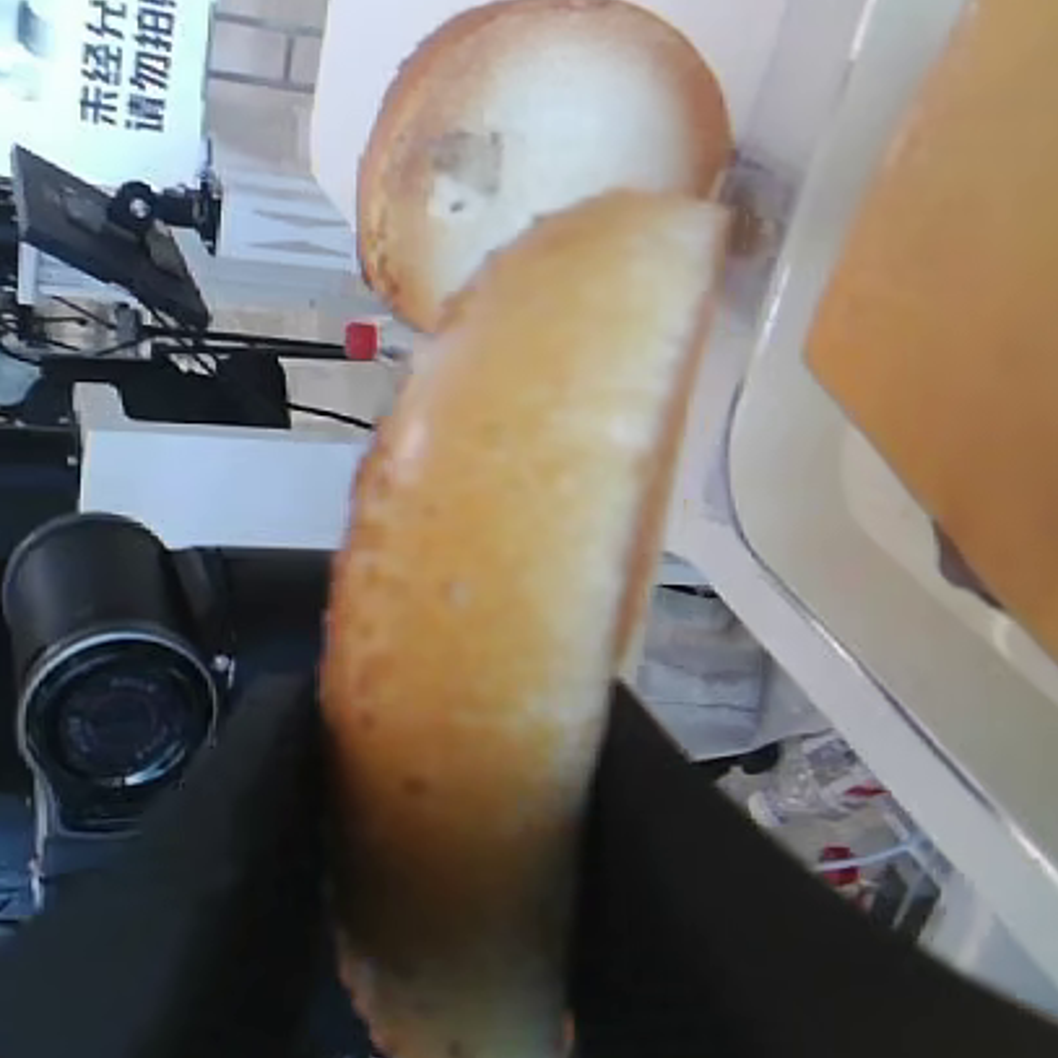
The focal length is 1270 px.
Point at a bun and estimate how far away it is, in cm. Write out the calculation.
Pixel: (541, 105)
Edges: (360, 213), (695, 52)
Apparent size = √((695 − 360)² + (213 − 52)²) = 372 px
Actual size ≈ 9.0 cm
Distance from the camera = focal length × actual size / apparent size = 1270 × 9.0 / 372 = 30.7 cm
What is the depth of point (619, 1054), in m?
0.092
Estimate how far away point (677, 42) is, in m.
0.304
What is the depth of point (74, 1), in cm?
254.2
